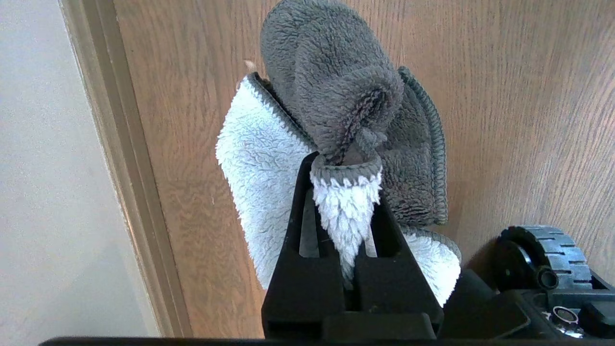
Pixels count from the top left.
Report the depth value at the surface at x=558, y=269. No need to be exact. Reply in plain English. The depth is 37 centimetres.
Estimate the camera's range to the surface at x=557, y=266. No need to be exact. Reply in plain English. Roughly 37 centimetres.
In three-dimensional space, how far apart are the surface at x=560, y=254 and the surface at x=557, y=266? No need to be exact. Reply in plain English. I get 2 centimetres.
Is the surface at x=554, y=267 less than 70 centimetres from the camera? Yes
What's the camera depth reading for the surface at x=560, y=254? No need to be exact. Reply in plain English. Approximately 39 centimetres.
